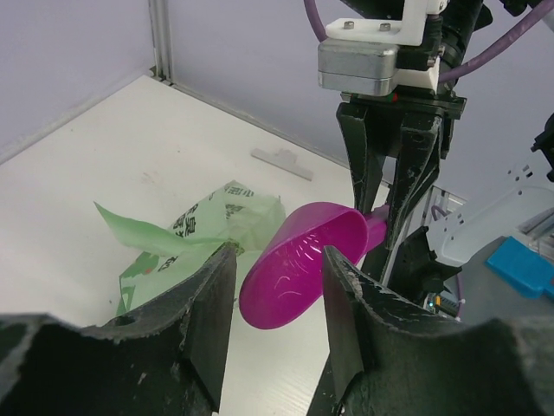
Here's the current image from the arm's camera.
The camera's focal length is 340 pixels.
> How far to the left or right of where the gripper is pointing is the magenta plastic scoop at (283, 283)?
Just about 0.3 cm right.
> how far ahead along the gripper direction is the magenta plastic scoop
The magenta plastic scoop: 1.0 cm.
